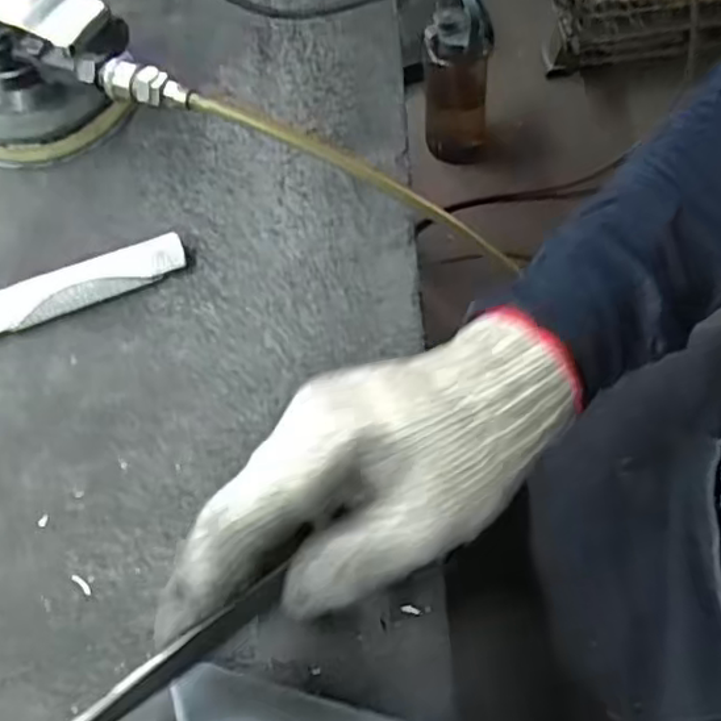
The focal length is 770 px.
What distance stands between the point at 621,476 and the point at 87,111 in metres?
0.385

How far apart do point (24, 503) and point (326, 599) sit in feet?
0.572

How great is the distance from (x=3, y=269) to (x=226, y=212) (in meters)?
0.127

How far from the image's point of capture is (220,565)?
28.0 centimetres

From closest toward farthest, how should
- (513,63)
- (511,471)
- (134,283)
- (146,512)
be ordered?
(511,471) → (146,512) → (134,283) → (513,63)

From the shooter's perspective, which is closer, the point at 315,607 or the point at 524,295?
the point at 315,607

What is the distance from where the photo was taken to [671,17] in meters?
1.351

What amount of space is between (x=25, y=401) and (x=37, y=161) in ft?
0.546

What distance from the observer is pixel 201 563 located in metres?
0.282

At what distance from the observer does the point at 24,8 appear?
429 millimetres

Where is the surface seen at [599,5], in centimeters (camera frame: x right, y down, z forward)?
(43.4, -64.5, 132.8)

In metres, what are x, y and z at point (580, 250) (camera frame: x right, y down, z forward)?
(0.100, -0.050, 0.341)

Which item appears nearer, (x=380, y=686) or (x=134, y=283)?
(x=380, y=686)

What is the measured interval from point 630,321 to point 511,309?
52 millimetres

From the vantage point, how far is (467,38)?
121.5cm

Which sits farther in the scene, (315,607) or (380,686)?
(380,686)

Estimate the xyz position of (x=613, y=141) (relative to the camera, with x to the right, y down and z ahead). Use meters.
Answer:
(0.518, -0.447, 1.514)

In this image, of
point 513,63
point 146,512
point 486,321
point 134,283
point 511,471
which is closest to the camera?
point 511,471

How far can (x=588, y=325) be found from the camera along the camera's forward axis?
313 mm

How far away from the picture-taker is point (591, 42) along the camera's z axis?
4.535 feet

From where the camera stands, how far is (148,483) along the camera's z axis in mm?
386

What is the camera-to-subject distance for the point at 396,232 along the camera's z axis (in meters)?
0.440

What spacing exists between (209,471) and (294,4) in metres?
0.350
